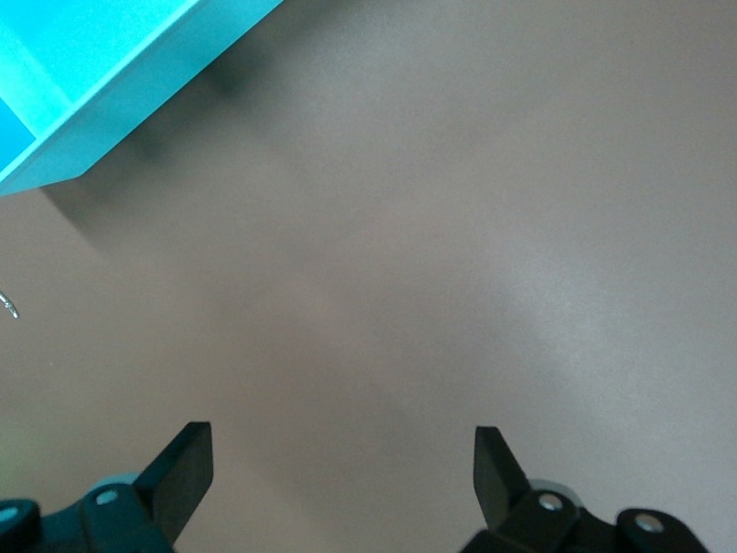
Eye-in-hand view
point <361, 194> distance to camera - 34.7 centimetres
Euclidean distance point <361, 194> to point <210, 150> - 12.0 centimetres
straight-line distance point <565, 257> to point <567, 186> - 5.7 centimetres
